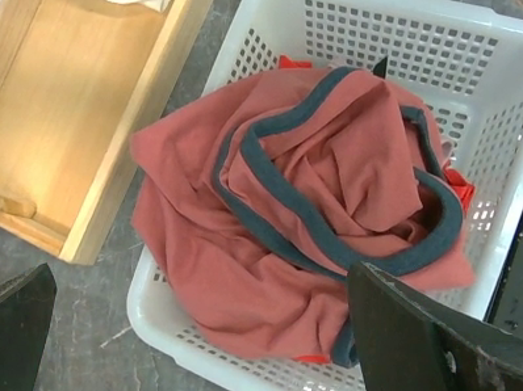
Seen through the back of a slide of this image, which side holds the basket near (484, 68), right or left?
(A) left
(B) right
(A)
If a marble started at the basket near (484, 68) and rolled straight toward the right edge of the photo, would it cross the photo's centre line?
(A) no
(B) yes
(A)
